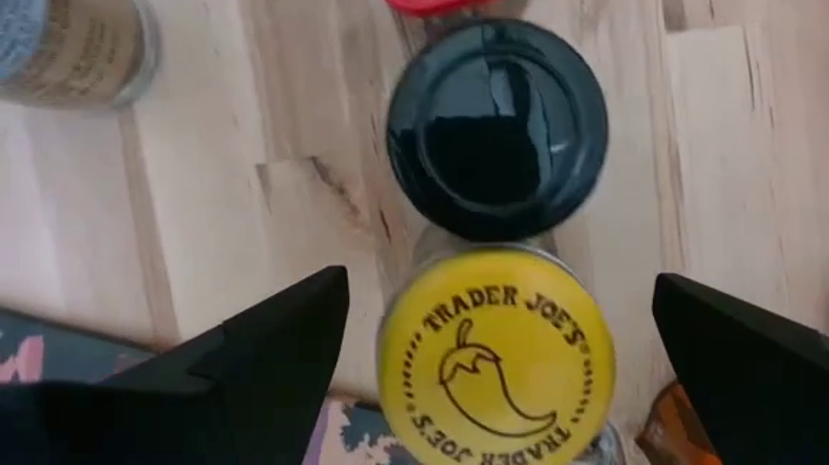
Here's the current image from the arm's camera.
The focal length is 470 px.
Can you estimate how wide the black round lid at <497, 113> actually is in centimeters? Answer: 4.3 cm
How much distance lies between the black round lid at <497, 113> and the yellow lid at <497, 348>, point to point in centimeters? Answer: 4.5 cm
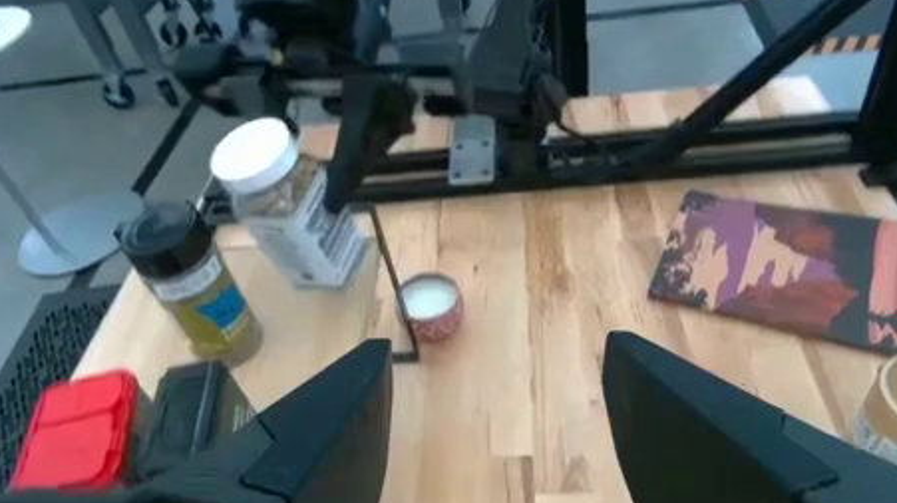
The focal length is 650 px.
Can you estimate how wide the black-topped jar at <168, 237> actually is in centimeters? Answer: 3.9 cm
